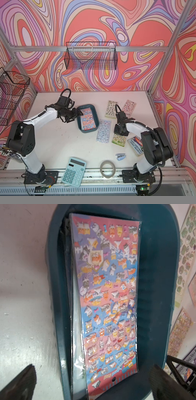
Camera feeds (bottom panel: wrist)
**Question:** Using the camera on the wrist, should the hand be nudged up or down to point right at the glossy pink-blue stickers @ (108,298)?
[A] down [B] up
**Answer:** [B]

**Question:** How far across, left or right, is the glossy pink-blue stickers @ (108,298) from the jaws?
[A] 2 cm to the left [B] 2 cm to the right
**Answer:** [B]

**Question:** gripper pushed 20 cm where it points... still short of the glossy pink-blue stickers @ (108,298)?
[A] Yes [B] No
**Answer:** [B]

